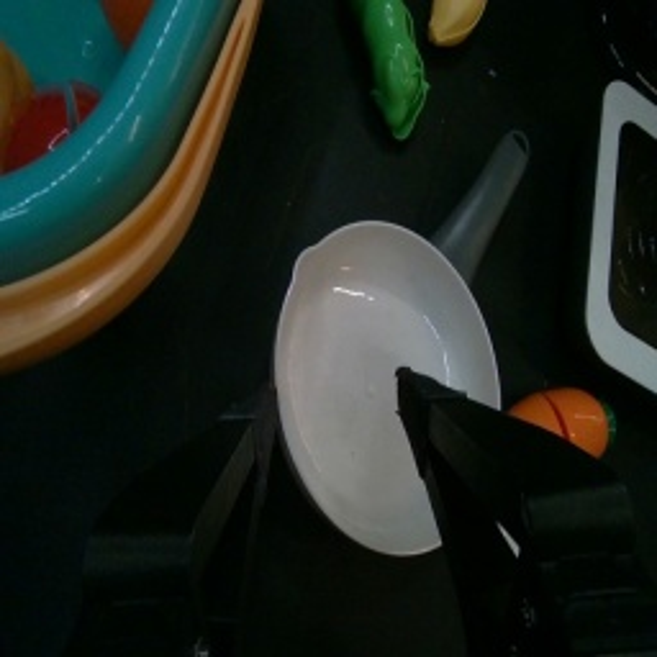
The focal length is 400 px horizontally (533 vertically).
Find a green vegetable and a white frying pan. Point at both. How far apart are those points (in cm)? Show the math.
Green vegetable: pixel (396, 65), depth ≈ 25.2 cm
White frying pan: pixel (373, 347), depth ≈ 23.0 cm
Gap in the image plane ≈ 13.4 cm
Depth gap = 25.2 - 23.0 = 2.2 cm
Straight-line distance = √(gap in the image plane² + depth gap²) = √(13.4² + 2.2²) = 13.6 cm
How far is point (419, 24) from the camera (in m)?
0.290
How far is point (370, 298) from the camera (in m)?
0.233
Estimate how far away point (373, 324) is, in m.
0.232
